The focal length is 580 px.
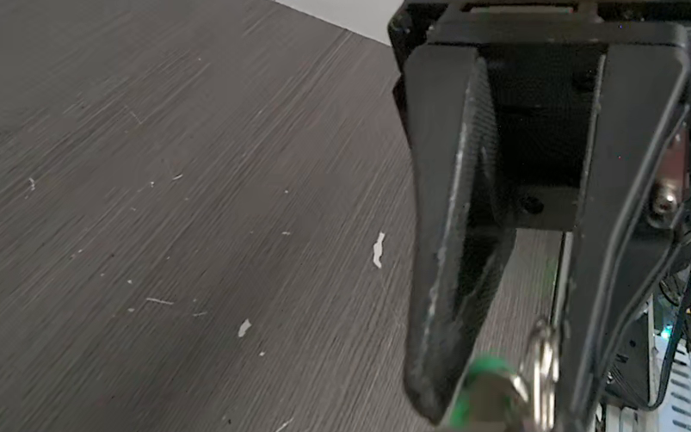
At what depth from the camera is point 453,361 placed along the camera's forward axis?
0.398 feet

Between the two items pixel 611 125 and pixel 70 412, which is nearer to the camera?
pixel 611 125

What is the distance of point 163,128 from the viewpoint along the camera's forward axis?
1.856 feet

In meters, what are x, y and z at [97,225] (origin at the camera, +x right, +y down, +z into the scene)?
(-0.163, 0.001, 0.494)

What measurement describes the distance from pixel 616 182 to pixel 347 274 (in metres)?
0.375

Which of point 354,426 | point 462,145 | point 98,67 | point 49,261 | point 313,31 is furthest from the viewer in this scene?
point 313,31

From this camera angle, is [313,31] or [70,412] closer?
[70,412]

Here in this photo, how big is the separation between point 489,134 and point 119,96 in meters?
0.496

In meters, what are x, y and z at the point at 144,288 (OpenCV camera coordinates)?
(-0.123, 0.041, 0.462)

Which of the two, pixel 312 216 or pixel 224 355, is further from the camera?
pixel 312 216

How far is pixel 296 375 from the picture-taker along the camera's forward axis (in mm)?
425

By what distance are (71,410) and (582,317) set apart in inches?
14.31

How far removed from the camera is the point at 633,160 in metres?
0.111

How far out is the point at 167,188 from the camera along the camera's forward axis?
0.522 meters

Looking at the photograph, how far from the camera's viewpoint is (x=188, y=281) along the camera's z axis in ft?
1.531

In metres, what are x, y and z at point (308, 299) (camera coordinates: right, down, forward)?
(-0.020, 0.054, 0.463)

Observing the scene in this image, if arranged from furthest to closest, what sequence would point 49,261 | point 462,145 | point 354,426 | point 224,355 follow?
point 49,261
point 224,355
point 354,426
point 462,145

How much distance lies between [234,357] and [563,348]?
1.147ft

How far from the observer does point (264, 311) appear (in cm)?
45.5

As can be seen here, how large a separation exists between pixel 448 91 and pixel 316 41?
572 millimetres

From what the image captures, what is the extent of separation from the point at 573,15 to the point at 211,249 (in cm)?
38.5

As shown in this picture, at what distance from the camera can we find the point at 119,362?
0.428 meters

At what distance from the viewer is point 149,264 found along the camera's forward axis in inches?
18.67
